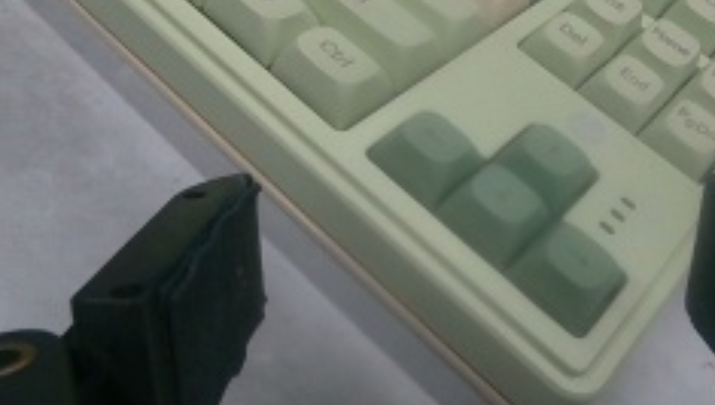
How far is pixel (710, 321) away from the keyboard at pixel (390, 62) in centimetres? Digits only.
8.8
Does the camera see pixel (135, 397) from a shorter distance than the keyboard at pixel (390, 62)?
Yes.
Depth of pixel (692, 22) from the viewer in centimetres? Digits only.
17.6
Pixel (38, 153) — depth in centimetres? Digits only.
14.8
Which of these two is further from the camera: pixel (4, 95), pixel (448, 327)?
pixel (4, 95)
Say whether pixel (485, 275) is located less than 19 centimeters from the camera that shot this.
Yes.
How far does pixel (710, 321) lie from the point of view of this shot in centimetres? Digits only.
8.8
